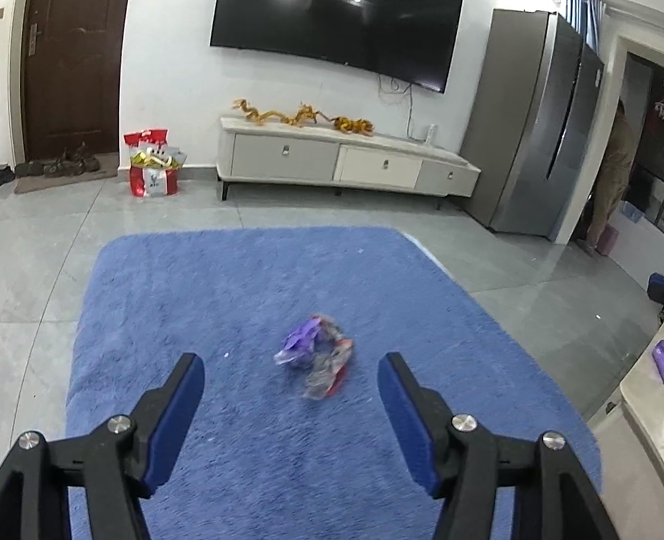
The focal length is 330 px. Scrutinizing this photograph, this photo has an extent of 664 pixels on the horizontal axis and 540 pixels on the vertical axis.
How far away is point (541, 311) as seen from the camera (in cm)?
152.2

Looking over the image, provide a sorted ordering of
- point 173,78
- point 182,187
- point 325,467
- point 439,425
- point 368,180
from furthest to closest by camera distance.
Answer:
point 368,180
point 182,187
point 173,78
point 325,467
point 439,425

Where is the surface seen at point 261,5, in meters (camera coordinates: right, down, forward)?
(-0.324, -1.417, 1.322)

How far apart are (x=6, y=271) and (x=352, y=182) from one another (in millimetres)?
1903

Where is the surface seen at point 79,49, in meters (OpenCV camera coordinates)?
(-1.767, -1.638, 1.462)

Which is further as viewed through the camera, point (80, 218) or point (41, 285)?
point (80, 218)

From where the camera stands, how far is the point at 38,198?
1354 millimetres

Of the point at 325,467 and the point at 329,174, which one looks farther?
the point at 329,174

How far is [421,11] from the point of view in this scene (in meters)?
1.610

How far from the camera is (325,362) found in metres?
0.352

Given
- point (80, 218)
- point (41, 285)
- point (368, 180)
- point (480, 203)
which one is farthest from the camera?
point (480, 203)

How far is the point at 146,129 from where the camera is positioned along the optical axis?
1.567 meters

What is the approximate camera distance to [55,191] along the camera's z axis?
145.5 centimetres

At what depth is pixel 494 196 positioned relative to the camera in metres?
2.186

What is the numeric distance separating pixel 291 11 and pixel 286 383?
1.874m

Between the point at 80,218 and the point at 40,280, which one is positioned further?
the point at 80,218

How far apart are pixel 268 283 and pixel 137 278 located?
19.2 centimetres

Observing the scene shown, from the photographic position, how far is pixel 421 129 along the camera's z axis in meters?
2.221

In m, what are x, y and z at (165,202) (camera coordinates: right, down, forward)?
(-0.878, -0.363, 1.581)

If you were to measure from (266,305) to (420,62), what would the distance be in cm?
211.4

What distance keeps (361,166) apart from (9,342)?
6.353ft

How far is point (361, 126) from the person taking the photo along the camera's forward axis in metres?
1.912

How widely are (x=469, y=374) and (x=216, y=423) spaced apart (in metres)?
0.323
